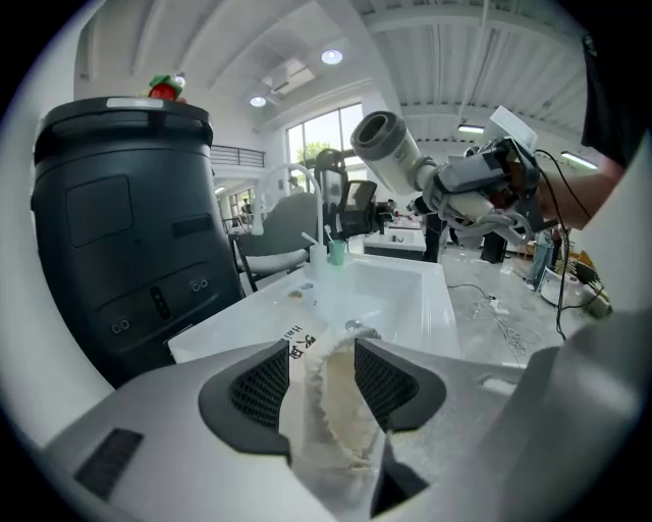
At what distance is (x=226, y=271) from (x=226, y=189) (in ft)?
21.93

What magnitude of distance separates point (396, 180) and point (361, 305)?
0.50m

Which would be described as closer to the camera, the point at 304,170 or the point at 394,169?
the point at 394,169

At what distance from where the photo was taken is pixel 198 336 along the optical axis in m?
0.24

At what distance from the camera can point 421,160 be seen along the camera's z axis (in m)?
0.15

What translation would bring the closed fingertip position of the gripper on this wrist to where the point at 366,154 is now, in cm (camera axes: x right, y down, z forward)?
(4.3, -18.5, 5.1)

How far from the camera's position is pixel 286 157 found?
5405 mm

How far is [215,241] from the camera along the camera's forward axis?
0.41 meters

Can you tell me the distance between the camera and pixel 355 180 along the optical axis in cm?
142.8

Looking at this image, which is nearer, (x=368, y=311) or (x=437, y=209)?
(x=437, y=209)

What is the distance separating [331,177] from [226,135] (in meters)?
6.13

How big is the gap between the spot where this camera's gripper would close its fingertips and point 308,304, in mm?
328

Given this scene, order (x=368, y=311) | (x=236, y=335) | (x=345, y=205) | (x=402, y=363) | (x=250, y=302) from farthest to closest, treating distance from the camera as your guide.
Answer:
(x=345, y=205) → (x=368, y=311) → (x=250, y=302) → (x=236, y=335) → (x=402, y=363)

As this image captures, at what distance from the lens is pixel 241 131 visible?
4.44m

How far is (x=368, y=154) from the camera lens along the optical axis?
16.0cm

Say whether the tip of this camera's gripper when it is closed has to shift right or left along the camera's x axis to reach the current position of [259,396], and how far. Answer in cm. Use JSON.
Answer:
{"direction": "left", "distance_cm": 4.6}

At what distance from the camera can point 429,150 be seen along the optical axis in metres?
3.36

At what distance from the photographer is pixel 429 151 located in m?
3.38

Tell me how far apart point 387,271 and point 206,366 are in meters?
0.61

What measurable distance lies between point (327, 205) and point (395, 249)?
661 millimetres

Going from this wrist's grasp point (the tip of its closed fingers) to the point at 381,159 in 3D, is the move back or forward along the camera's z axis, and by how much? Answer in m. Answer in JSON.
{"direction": "forward", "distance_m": 0.048}

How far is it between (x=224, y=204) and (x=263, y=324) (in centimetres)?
682.7

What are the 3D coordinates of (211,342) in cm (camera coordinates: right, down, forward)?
(-22.2, 15.7, 24.3)

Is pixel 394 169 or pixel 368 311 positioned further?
pixel 368 311

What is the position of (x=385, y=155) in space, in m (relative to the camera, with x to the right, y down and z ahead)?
(0.072, -0.126, 0.152)

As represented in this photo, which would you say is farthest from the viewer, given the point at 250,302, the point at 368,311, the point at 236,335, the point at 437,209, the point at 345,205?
the point at 345,205

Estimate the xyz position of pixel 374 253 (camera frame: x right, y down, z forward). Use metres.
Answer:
(0.362, -0.068, 1.080)
